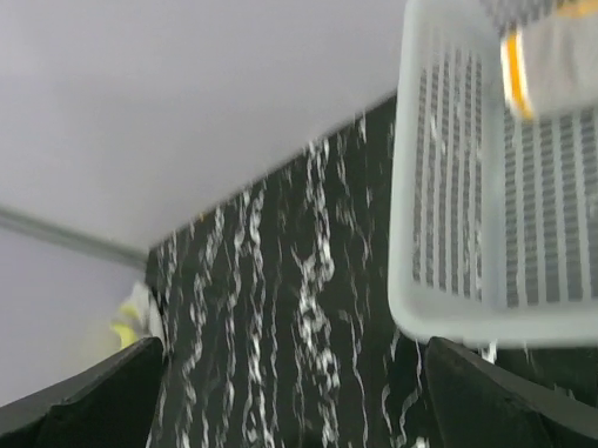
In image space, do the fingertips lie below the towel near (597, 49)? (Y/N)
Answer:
Y
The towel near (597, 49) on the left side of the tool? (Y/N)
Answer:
N
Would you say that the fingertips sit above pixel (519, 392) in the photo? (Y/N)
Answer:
Y
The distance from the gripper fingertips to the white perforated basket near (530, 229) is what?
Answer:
317 mm
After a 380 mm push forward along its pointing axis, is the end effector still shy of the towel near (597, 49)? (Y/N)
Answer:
N
